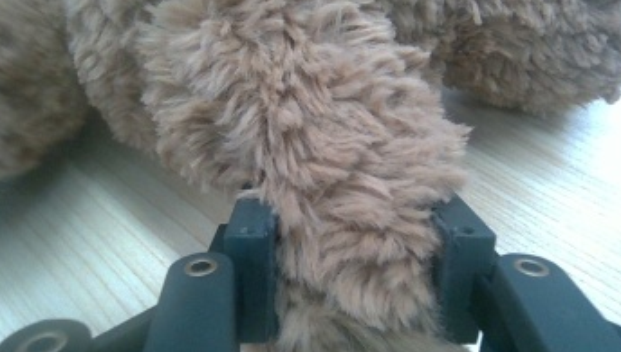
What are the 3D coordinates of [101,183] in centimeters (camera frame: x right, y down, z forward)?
(-9.2, 0.3, 17.2)

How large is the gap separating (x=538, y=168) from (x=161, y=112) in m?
0.140

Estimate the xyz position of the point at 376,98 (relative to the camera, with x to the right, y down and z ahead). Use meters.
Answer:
(0.014, -0.017, 0.085)

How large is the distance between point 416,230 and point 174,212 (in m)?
0.113

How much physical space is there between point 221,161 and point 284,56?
1.09 inches

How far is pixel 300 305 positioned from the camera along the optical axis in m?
0.077

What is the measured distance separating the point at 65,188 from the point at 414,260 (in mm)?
161

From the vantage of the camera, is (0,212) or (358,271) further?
(0,212)

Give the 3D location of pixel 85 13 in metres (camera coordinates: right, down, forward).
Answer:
(-0.071, -0.052, 0.124)

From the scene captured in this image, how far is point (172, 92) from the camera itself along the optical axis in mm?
93

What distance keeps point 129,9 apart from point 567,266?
15.8 cm

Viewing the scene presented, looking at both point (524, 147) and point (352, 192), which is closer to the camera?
point (352, 192)

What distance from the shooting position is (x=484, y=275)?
0.072 metres

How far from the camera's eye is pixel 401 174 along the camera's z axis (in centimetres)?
8.2

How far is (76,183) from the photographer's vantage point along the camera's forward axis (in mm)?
174

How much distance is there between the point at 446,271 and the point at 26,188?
0.185 meters

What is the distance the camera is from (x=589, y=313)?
57 mm

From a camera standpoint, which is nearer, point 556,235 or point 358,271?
point 358,271

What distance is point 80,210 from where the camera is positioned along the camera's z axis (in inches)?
6.49

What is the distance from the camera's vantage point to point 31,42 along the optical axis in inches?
5.54

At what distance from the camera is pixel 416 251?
0.076 meters
